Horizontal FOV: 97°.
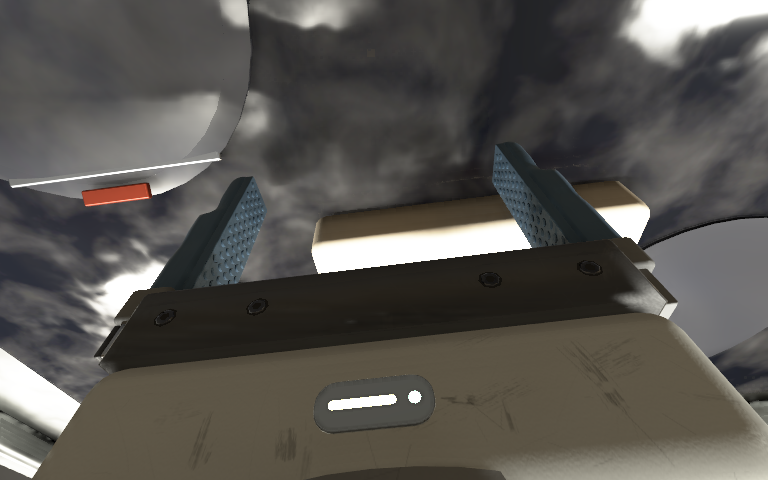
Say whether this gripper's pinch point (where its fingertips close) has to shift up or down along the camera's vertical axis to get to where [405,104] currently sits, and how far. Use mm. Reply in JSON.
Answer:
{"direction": "up", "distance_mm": 35}

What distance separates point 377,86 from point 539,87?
2.98 inches

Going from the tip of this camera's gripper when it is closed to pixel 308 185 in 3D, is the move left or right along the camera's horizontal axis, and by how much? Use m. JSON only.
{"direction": "left", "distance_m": 0.037}

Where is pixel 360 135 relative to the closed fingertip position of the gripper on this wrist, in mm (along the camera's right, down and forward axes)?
(-8, -23, 8)

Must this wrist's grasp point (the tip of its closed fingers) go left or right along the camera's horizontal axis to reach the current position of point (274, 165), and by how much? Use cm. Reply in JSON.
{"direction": "left", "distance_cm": 5.3}

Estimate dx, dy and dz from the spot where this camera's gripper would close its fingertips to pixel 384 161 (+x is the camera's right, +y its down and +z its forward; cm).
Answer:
(0.4, -1.2, 1.7)

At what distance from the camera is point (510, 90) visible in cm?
15.9

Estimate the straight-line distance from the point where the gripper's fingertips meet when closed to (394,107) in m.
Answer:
0.035

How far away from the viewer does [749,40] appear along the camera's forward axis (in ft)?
0.493

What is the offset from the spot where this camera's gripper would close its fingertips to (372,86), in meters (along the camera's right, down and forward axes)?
(-0.001, -0.041, -0.006)

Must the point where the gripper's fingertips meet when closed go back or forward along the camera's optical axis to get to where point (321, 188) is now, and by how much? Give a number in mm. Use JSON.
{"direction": "forward", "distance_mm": 25}

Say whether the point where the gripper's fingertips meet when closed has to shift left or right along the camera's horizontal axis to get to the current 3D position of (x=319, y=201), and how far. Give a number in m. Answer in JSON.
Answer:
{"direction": "left", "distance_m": 0.032}

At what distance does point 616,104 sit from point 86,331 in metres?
0.371

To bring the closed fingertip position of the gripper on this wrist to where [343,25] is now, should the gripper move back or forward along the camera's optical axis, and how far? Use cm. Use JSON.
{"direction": "back", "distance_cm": 2.1}

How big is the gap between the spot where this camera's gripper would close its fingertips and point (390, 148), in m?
0.023

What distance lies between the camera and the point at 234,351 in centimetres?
6.6

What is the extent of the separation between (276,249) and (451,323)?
0.168m

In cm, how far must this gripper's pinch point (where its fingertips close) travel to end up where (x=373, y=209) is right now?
3.7

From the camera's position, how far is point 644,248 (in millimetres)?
223

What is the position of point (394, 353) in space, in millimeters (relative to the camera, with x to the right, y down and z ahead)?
(2, 20, 60)
